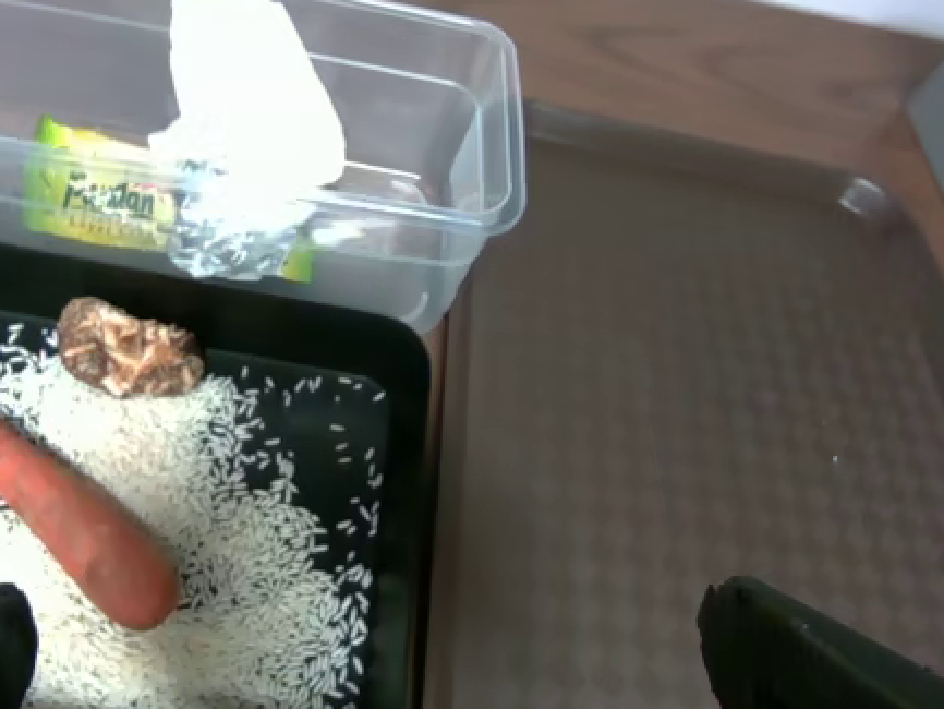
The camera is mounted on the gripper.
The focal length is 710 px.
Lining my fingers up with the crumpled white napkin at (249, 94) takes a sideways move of 59mm to the left.
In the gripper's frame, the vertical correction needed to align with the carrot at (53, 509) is 88mm down.
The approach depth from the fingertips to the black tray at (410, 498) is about 160mm.
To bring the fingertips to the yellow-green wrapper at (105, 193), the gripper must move 99mm to the left, 15mm up and 195mm forward.
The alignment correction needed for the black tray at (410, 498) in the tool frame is 16mm to the right and 99mm down.
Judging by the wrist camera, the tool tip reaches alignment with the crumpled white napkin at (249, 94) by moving up.
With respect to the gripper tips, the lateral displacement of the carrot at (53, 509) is 116mm to the left.
